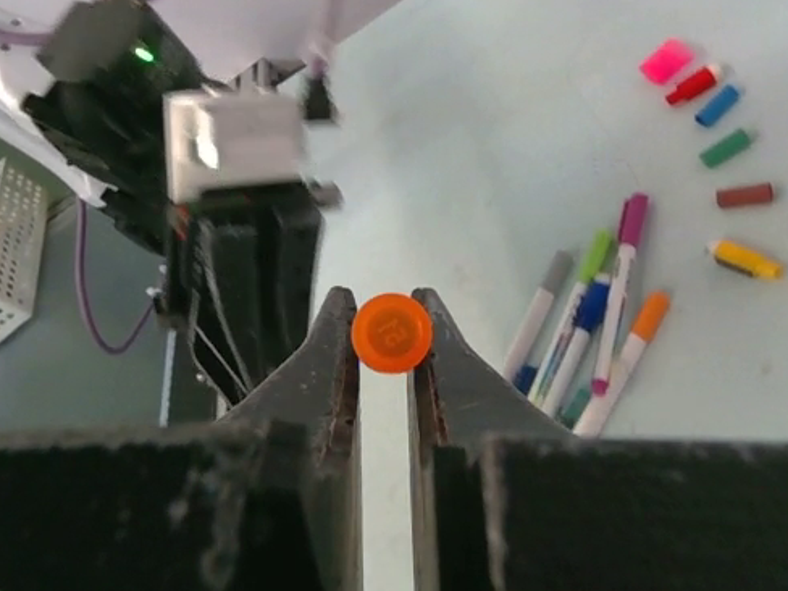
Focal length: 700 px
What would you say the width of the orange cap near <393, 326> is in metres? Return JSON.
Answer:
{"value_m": 0.013}
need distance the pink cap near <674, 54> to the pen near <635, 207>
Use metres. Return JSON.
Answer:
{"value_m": 0.129}
